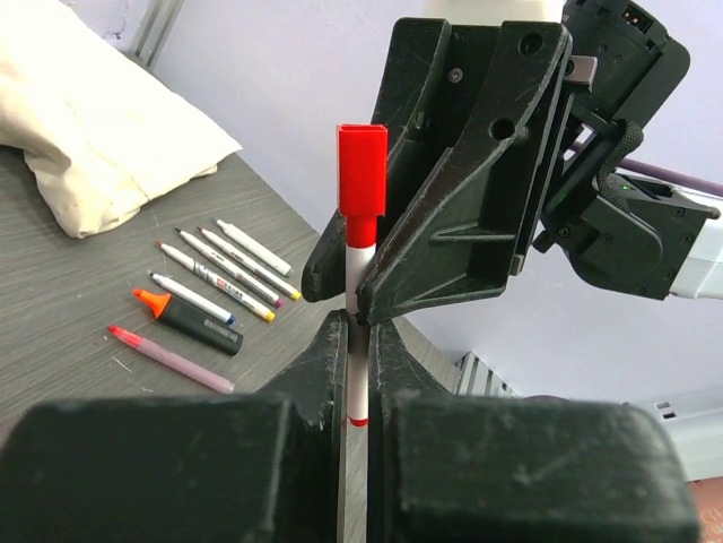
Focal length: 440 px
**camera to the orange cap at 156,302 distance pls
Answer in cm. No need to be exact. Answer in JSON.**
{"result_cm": 36}

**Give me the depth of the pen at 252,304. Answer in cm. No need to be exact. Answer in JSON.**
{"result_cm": 45}

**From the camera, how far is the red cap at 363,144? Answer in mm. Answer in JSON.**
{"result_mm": 115}

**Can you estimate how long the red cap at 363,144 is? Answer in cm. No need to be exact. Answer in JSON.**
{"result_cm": 3}

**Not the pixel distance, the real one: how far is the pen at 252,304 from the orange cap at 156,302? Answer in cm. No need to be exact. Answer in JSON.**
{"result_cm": 10}

